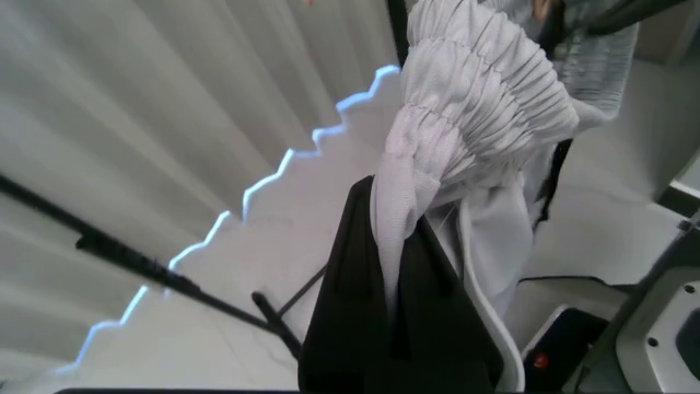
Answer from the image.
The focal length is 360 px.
1. How much more distant from the viewpoint is the surface at [97, 117] than the surface at [39, 41] in cm? A rough figure will do.
The surface at [97, 117] is farther by 16cm.
2. From the surface at [576, 271], how far is the surface at [97, 117] in cm? A rough figure will do.
Close to 143cm.
3. Say the depth of the surface at [37, 78]. (Unit: cm) A rough figure will do.
The camera is 87cm from the surface at [37, 78].
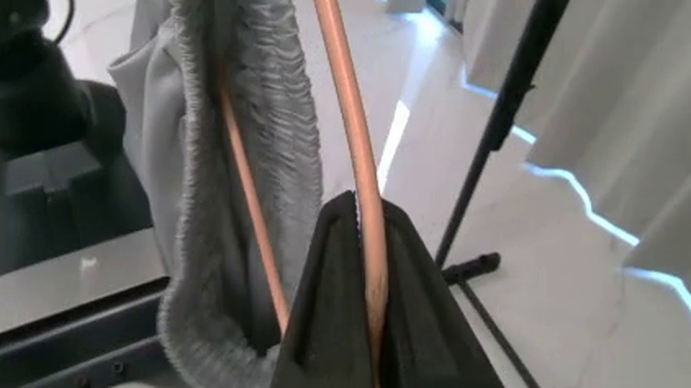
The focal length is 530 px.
4. How much more distant from the viewpoint is the surface at [475, 77] than the surface at [45, 357] in cm? A rough figure will do.
The surface at [475, 77] is farther by 150cm.
5. From the surface at [614, 99], how far is the surface at [675, 313] in cm? A rough figure will do.
Close to 56cm.
6. Say the depth of the surface at [675, 313]. (Unit: cm) A rough figure will do.
The camera is 133cm from the surface at [675, 313].
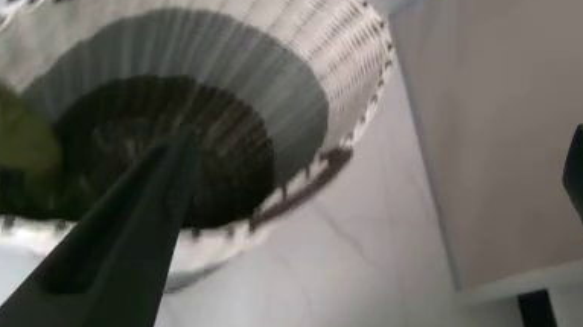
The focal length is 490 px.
7. How much more distant from the viewpoint is the surface at [493, 116] than the surface at [47, 168] in cm? A rough figure will do.
The surface at [493, 116] is farther by 58cm.
8. From the surface at [487, 93], how far is the surface at [47, 168] in cm? A rough figure will do.
Close to 93cm.
9. Say the depth of the surface at [469, 266]. (Unit: cm) A rough figure will do.
The camera is 109cm from the surface at [469, 266].
